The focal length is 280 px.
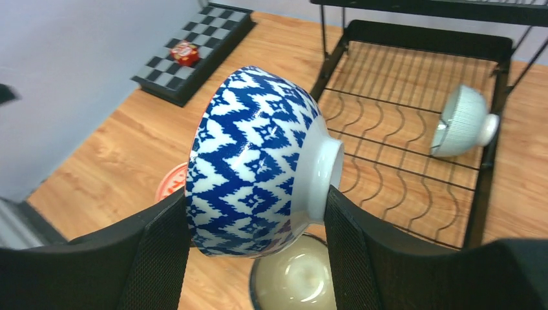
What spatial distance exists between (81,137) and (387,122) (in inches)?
27.67

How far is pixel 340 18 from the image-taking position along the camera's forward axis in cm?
65.2

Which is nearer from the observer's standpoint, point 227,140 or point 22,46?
point 227,140

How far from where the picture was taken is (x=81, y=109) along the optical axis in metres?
0.659

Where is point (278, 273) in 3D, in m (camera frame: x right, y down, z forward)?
(0.009, 0.154, 0.355)

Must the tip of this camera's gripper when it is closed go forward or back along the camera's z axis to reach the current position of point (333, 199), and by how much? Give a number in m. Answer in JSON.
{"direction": "back", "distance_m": 0.027}

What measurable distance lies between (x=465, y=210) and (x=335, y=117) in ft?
0.824

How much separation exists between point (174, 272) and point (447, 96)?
55.4cm

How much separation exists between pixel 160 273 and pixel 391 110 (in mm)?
493

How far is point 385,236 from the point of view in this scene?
0.079 meters

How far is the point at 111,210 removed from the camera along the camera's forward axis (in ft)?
1.727

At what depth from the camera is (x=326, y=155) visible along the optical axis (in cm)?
12.9

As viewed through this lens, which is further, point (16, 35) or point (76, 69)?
point (76, 69)

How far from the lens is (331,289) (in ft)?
1.101

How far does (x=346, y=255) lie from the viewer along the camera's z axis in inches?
3.86

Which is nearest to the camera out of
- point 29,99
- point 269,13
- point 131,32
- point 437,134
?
point 437,134

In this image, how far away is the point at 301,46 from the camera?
2.163 feet

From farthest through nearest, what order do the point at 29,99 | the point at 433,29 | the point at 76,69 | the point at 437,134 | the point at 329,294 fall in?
the point at 76,69, the point at 29,99, the point at 433,29, the point at 437,134, the point at 329,294

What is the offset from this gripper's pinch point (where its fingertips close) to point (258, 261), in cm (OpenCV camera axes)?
(-1.0, 11.2, 18.9)

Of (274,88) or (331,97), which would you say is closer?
(274,88)

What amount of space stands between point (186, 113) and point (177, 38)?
0.238 meters

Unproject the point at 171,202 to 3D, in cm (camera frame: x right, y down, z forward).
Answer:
(-4.1, 2.0, 11.3)

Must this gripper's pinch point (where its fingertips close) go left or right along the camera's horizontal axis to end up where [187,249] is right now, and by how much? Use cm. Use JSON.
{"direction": "left", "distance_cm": 3.2}

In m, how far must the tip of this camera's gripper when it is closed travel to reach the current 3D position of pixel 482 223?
0.326

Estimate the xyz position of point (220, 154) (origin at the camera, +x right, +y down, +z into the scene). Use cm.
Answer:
(-2.0, 0.0, 10.7)

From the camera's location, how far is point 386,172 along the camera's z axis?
44.1cm

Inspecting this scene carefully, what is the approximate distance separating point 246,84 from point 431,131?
1.440 feet
